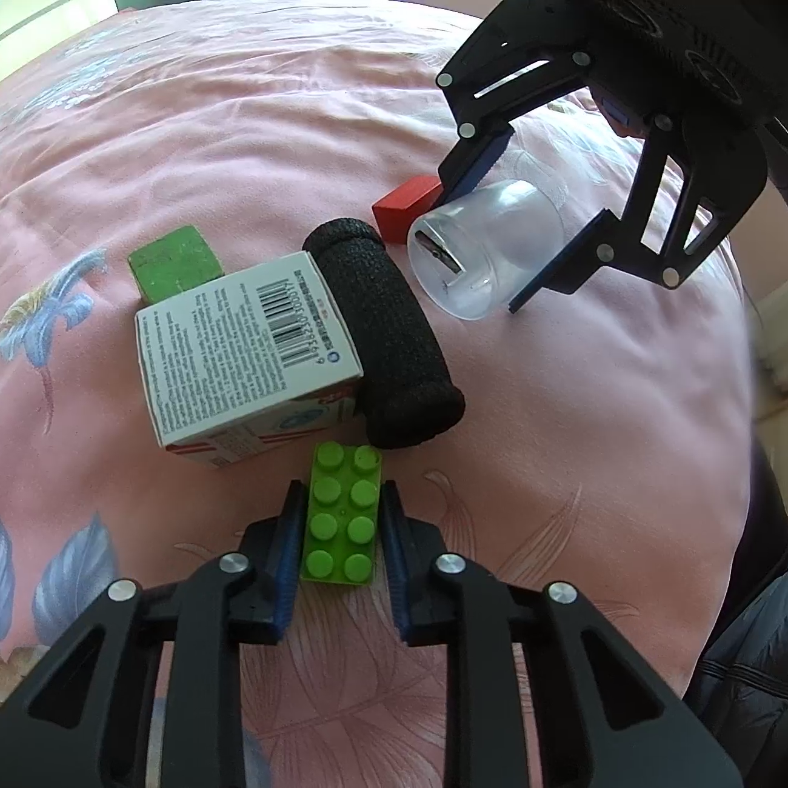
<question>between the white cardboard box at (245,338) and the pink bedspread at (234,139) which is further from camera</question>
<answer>Of the white cardboard box at (245,338) and the pink bedspread at (234,139), the more remote from the camera is the pink bedspread.</answer>
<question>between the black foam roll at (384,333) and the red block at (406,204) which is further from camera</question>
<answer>Of the black foam roll at (384,333) and the red block at (406,204), the more remote from the camera is the red block.</answer>
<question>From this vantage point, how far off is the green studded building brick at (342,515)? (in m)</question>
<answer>Relative to the camera, the green studded building brick at (342,515) sits at a depth of 0.101 m.</answer>
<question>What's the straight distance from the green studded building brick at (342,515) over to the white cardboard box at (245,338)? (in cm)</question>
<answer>Going straight from the green studded building brick at (342,515) to the white cardboard box at (245,338) covers 5.4 cm.</answer>
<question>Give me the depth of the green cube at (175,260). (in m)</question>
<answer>Looking through the camera, the green cube at (175,260) is about 0.117 m away.</answer>
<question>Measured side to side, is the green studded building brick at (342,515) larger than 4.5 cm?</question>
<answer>no</answer>
